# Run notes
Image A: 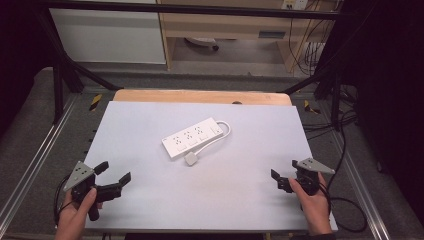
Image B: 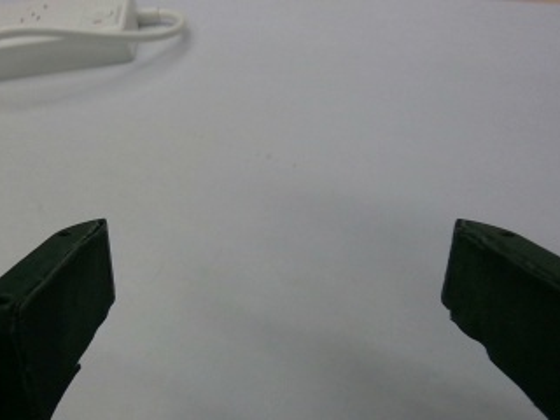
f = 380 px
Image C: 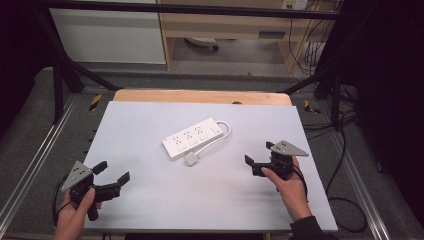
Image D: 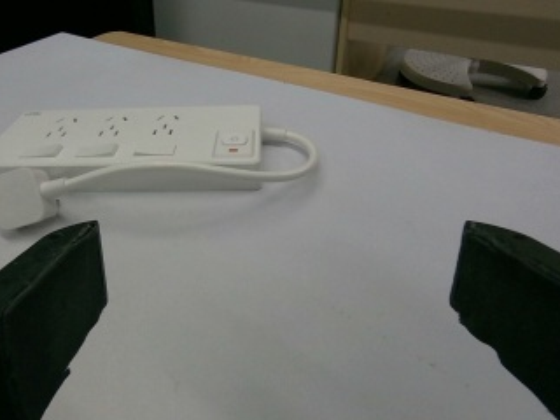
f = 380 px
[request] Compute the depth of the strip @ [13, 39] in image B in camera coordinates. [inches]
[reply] 9.9
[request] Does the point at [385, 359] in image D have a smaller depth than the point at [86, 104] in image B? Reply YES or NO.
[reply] YES
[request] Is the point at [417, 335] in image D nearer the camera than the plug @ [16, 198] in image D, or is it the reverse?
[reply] point at [417, 335] in image D
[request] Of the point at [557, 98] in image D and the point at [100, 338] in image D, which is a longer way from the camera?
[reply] point at [557, 98] in image D
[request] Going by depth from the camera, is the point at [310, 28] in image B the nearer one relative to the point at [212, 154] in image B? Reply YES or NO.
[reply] NO
